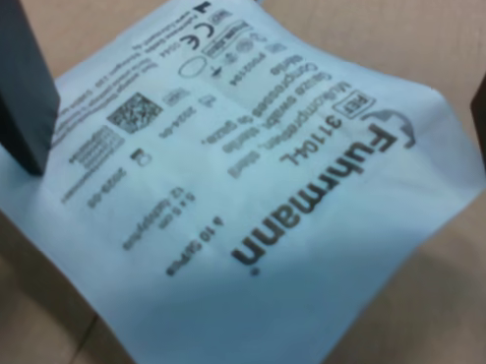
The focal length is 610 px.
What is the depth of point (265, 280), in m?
0.09
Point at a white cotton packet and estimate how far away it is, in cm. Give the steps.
Pixel: (243, 179)
Edge pixels: (92, 305), (351, 64)
Size in pixels = sqrt((351 - 92)^2 + (305 - 64)^2) = 354 px
Actual size: about 6.4 cm
Distance = focal length * actual size / size in pixels = 610 * 6.4 / 354 = 11.0 cm
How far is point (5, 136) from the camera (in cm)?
10.2
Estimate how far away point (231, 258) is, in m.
0.10
